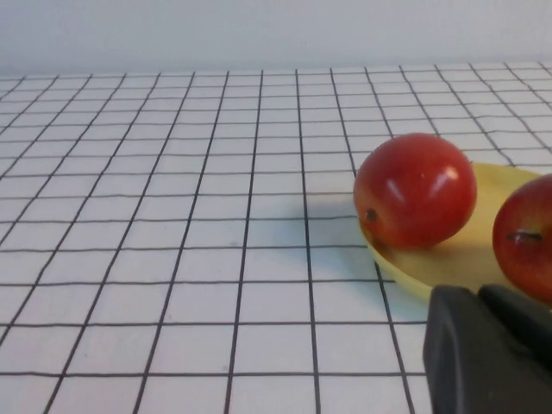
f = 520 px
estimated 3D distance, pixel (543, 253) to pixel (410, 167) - 9.2 cm
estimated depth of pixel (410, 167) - 33.5 cm
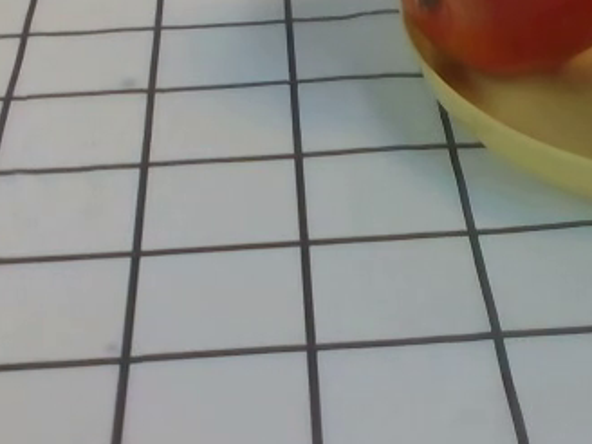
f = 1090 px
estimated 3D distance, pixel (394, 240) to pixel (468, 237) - 2.1 cm
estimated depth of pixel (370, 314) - 28.8 cm
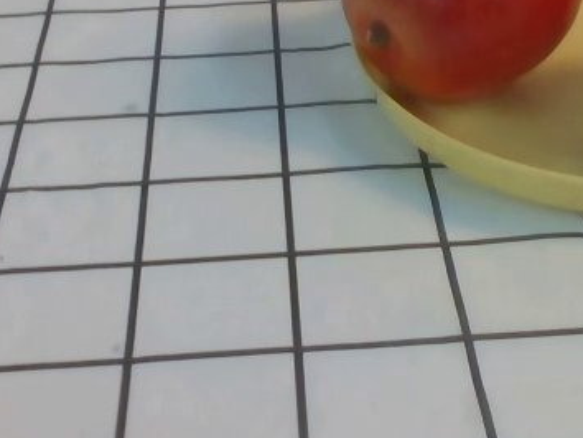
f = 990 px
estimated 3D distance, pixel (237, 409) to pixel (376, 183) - 10.2 cm
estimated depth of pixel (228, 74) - 38.7 cm
